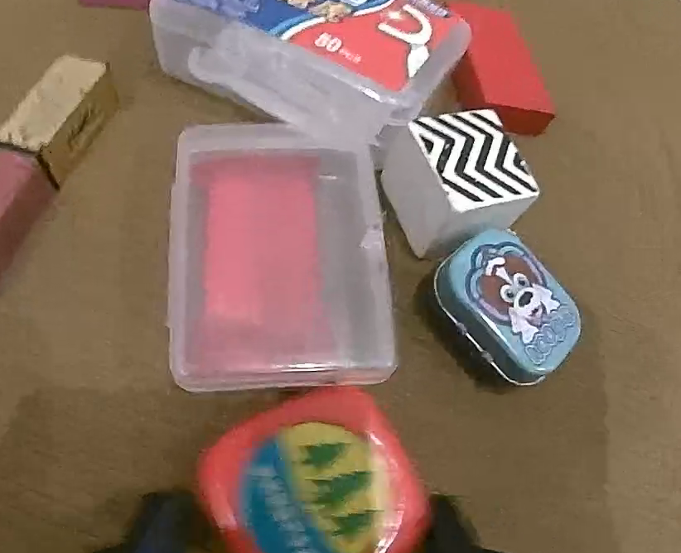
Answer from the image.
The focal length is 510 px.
please estimate depth for the brown table @ (678,326)
=> In this image, the depth of the brown table @ (678,326) is roughly 15.0 cm.
Find out if the red square tape measure @ (311,500) is farther than 4 cm from the camera
=> Yes
Distance of the red block @ (500,61) from the lens?
=> The range from the camera to the red block @ (500,61) is 16.7 cm.
If I'm looking through this camera, how far away is the lip gloss @ (16,185)?
=> The lip gloss @ (16,185) sits 11.7 cm from the camera.
what depth is the floss-pick box @ (314,36) at
=> The estimated depth of the floss-pick box @ (314,36) from the camera is 12.9 cm.
